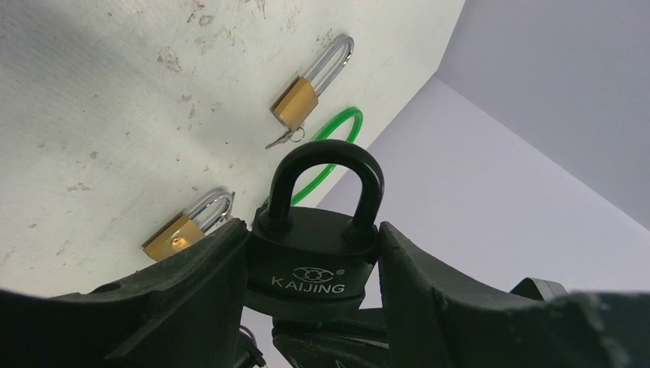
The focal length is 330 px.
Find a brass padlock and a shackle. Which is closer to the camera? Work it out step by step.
Brass padlock: at (190, 228), depth ~ 33.7 cm
Shackle: at (328, 151), depth ~ 11.9 cm
Compare the depths: 11.9 < 33.7
Closer to the camera: shackle
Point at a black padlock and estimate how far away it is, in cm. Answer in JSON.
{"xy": [312, 244], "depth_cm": 12.8}
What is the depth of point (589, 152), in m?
0.729
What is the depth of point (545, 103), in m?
0.709
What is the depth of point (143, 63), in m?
0.186
